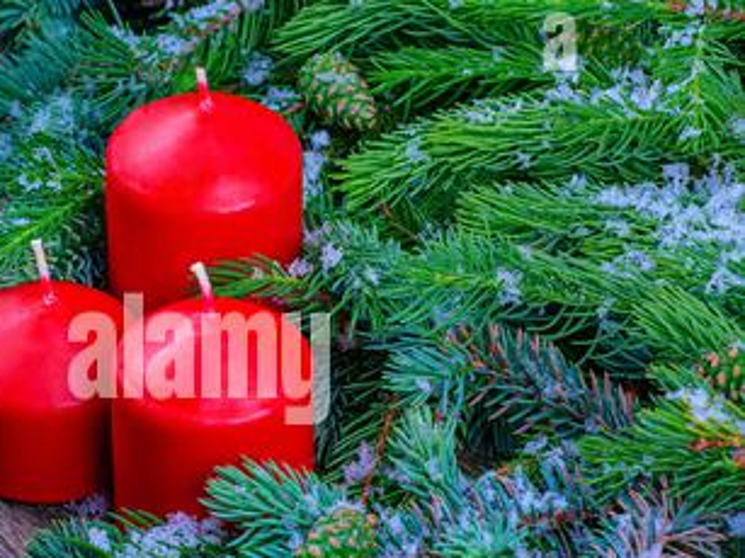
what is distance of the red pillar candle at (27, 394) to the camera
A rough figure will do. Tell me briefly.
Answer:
The estimated depth of the red pillar candle at (27, 394) from the camera is 85 centimetres.
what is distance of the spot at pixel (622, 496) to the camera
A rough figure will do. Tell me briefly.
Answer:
The estimated depth of the spot at pixel (622, 496) from the camera is 81 centimetres.
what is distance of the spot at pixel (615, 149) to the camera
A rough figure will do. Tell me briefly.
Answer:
The estimated depth of the spot at pixel (615, 149) from the camera is 89 centimetres.
